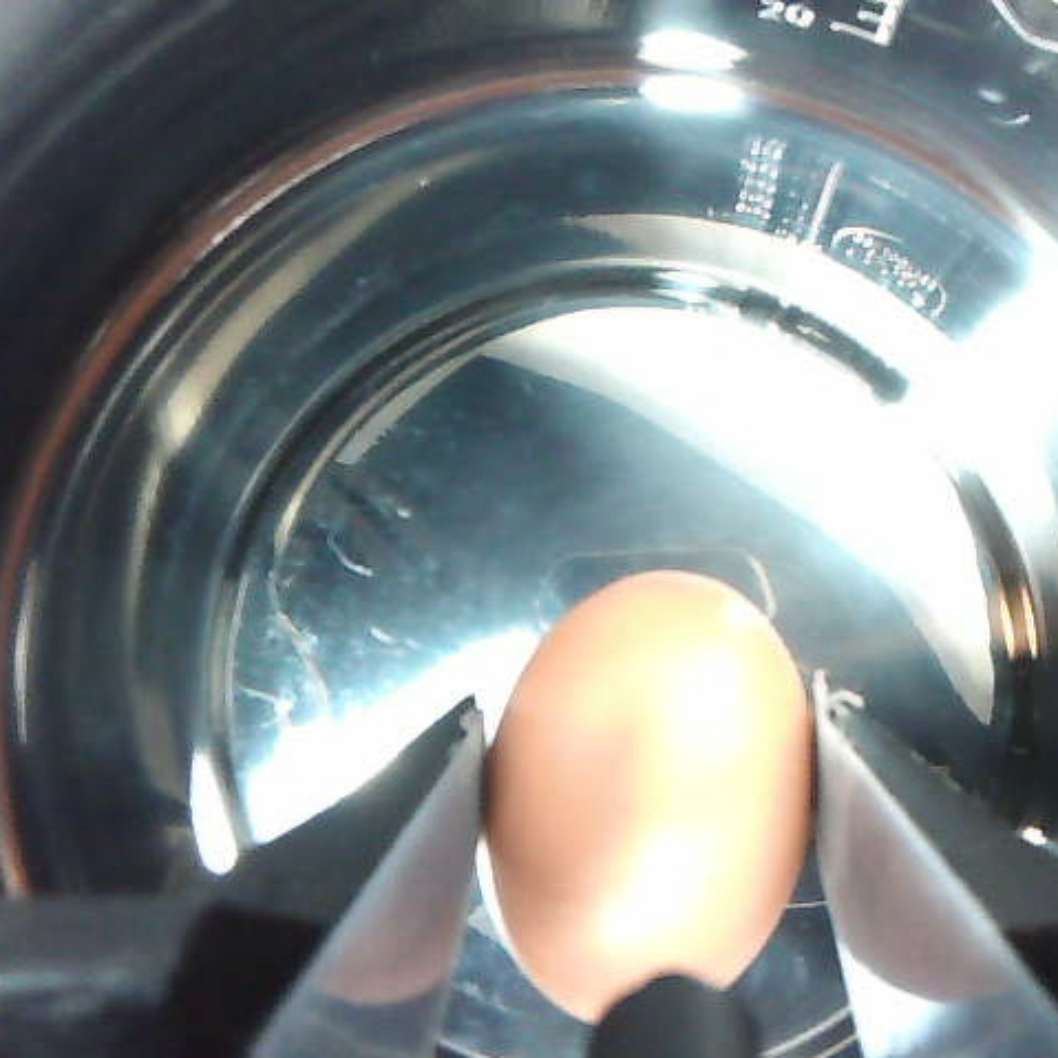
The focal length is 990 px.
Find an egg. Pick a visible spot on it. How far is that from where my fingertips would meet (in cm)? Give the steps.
Where the fingertips would meet: at (661, 719), depth: about 13.4 cm
Egg: at (648, 811), depth: about 10.8 cm
Ahead = object depth - fingertip depth = 10.8 - 13.4 = -2.6 cm
Right of the fingertips: about -0.1 cm
Down from the fingertips: about 0.5 cm
Total distance = sqrt(ahead^2 + right^2 + down^2) = sqrt((-2.6)^2 + (-0.1)^2 + 0.5^2) = 2.6 cm
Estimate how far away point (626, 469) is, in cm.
18.4
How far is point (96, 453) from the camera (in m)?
0.148
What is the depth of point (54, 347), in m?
0.132
